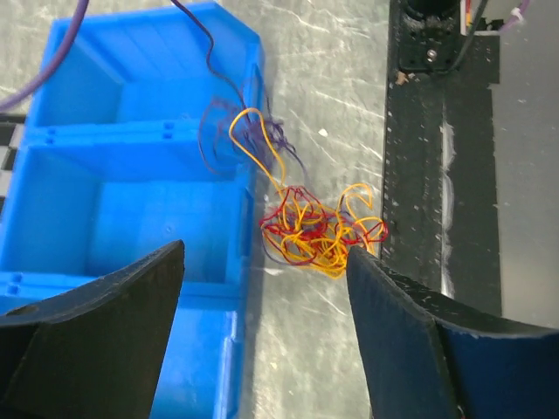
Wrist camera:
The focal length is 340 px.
Now determine: the point at (436,32) or the point at (484,316), which is farther from the camera?
=> The point at (436,32)
I'm wondering how far the point at (207,322) is from the point at (436,32). Round it.
=> 44 cm
How far is the point at (491,113) from me, looking through this camera? Round it.
=> 38 cm
Estimate how far from the lens the point at (269,189) is. Round it.
=> 41 cm
